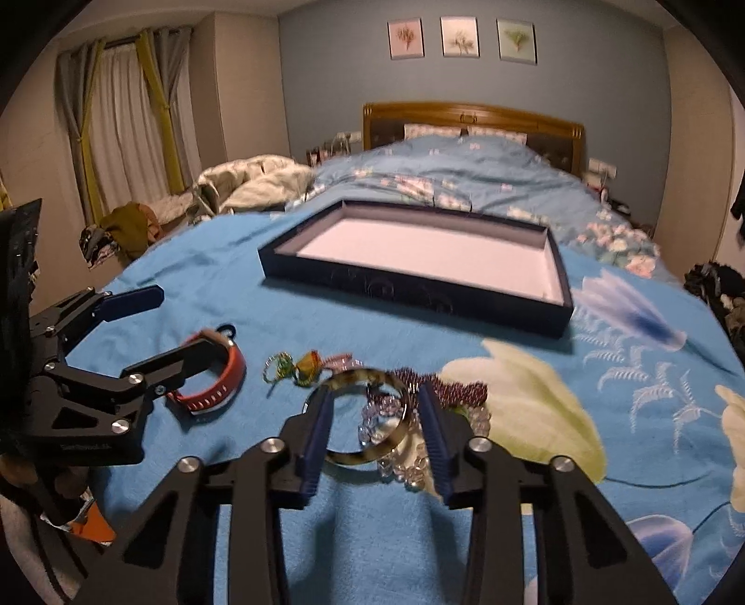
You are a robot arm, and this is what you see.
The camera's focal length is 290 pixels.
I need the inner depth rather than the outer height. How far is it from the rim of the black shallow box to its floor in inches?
1
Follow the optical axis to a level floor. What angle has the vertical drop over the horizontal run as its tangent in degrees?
36
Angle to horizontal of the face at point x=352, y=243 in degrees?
1
